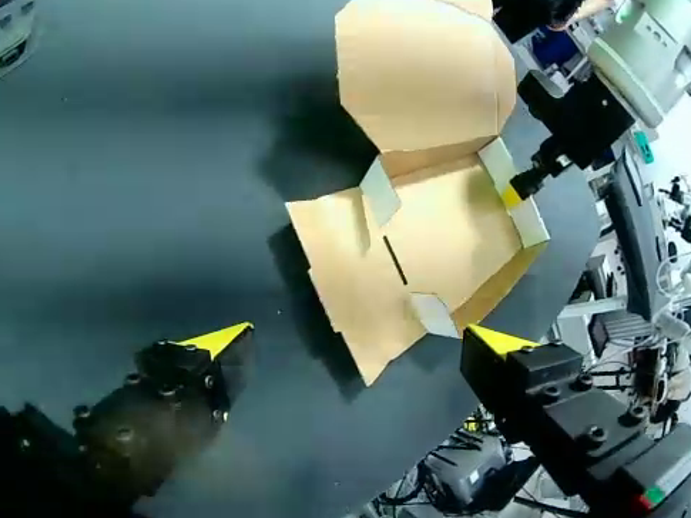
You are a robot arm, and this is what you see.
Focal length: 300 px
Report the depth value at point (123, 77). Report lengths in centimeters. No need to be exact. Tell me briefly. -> Somewhere near 17 centimeters.
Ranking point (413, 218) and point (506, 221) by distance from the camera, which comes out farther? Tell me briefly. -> That would be point (506, 221).
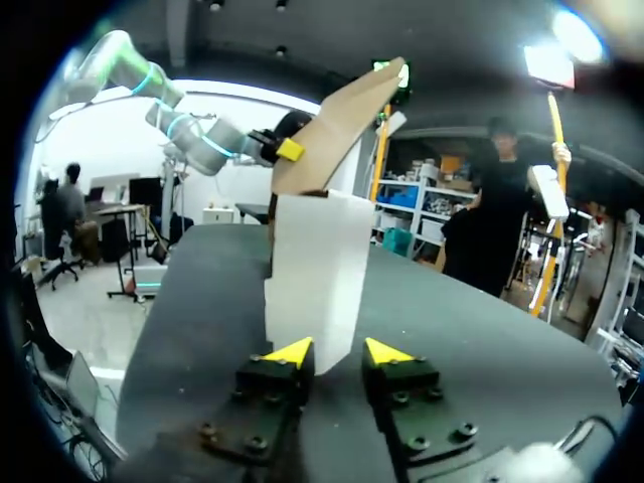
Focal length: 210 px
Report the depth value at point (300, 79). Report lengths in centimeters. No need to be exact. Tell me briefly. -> Somewhere near 249 centimeters.
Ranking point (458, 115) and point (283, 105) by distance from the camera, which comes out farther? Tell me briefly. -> That would be point (283, 105).
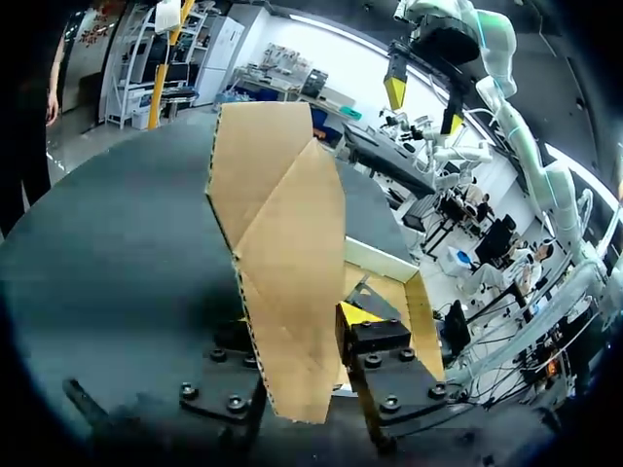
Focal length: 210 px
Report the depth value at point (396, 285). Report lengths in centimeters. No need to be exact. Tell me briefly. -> Somewhere near 30 centimeters.
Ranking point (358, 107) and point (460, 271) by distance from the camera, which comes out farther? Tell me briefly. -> That would be point (358, 107).
